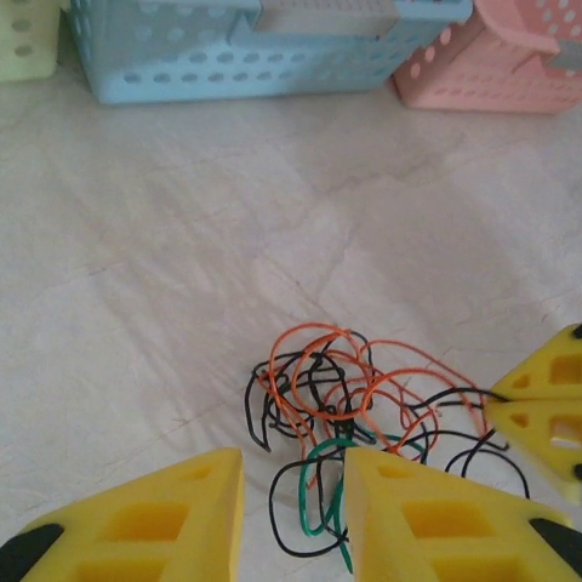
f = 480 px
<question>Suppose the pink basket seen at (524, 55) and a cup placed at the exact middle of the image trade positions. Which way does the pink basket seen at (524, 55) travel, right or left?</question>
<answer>Left.</answer>
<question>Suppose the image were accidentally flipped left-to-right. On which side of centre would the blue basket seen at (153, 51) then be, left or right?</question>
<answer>Right.</answer>
